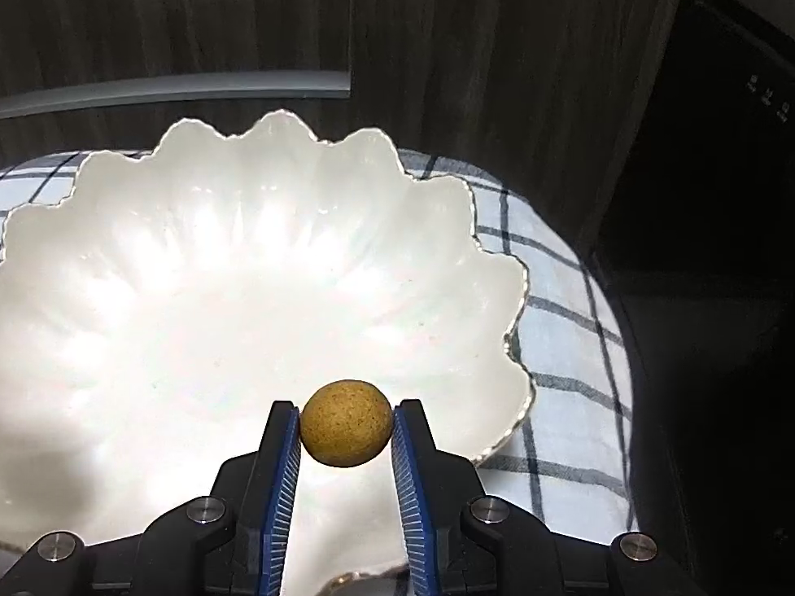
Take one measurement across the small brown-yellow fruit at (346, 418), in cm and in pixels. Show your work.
True span ≈ 2.1 cm
Endpoints: (346, 379), (346, 467)
Span in the image = 467 - 379 = 88 px
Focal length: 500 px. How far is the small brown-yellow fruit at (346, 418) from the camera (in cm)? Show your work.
Depth = focal length × true span / span in the image = 500 × 2.1 / 88 = 11.9 cm
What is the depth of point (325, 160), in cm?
29.7
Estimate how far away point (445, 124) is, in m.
0.657
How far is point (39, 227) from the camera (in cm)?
25.8
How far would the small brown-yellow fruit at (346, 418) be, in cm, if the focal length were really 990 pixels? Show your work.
Depth = focal length × true span / span in the image = 990 × 2.1 / 88 = 23.6 cm
